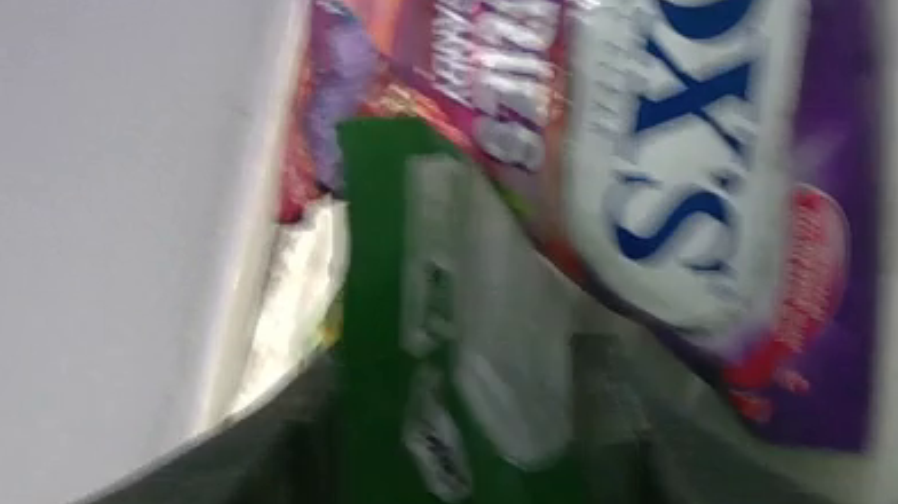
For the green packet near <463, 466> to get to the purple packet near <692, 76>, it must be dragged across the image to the right.
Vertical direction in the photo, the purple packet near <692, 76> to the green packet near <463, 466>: down.
